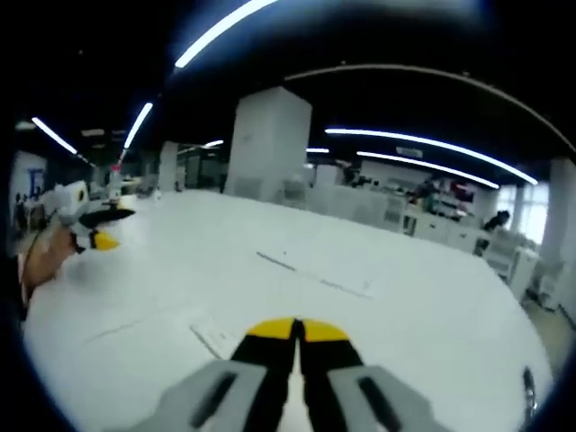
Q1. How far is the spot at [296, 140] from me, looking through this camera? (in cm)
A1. 315 cm

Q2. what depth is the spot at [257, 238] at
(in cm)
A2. 48 cm

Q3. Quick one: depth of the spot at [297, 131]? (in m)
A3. 3.11 m

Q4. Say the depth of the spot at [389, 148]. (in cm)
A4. 415 cm

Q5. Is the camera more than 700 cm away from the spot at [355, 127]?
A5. No

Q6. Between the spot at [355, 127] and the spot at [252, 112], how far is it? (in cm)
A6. 248 cm

